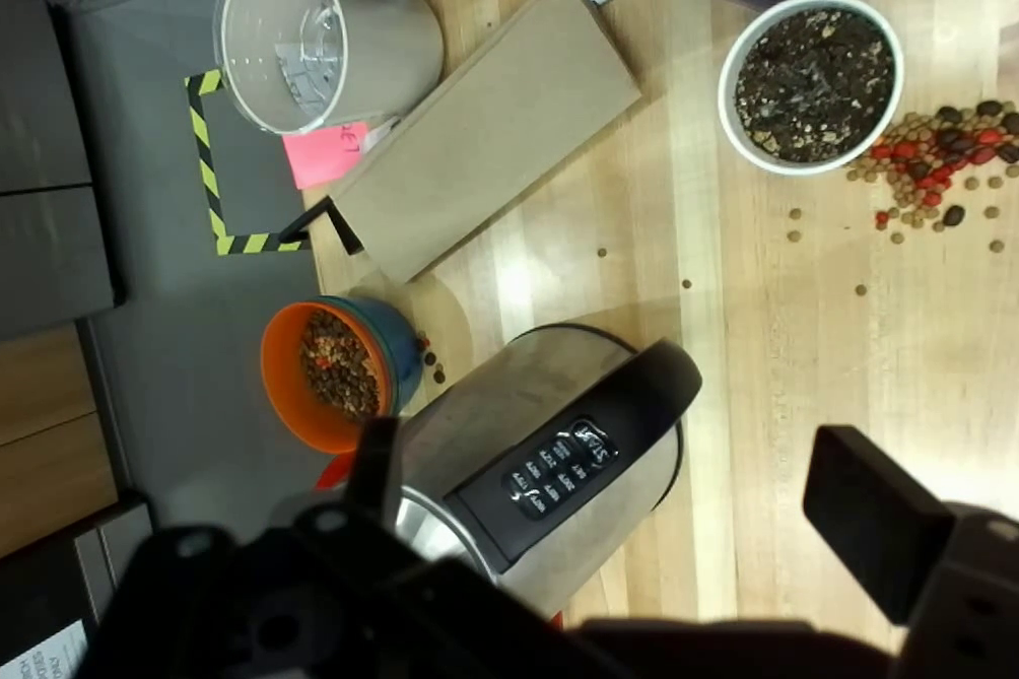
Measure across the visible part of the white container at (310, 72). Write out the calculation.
Actual span ≈ 13.7 cm
Opposite edges: (221, 67), (440, 67)
Apparent span = 440 - 221 = 219 px
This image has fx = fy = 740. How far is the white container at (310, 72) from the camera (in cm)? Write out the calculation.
Distance = focal length · actual span / apparent span = 740 · 13.7 / 219 = 46.3 cm
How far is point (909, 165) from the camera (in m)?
0.382
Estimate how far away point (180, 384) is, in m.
2.313
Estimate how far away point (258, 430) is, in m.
2.184
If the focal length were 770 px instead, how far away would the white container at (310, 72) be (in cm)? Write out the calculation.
Distance = focal length · actual span / apparent span = 770 · 13.7 / 219 = 48.2 cm
